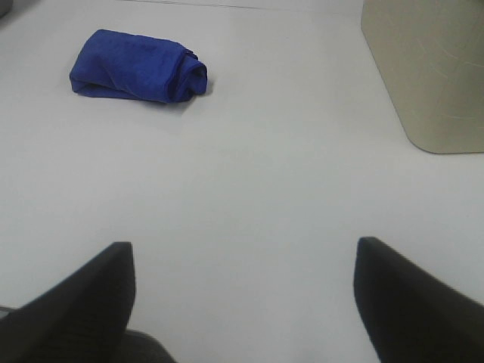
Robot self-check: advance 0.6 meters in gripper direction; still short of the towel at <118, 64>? nope
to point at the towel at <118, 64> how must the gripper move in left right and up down left 0.14 meters / up 0.03 meters
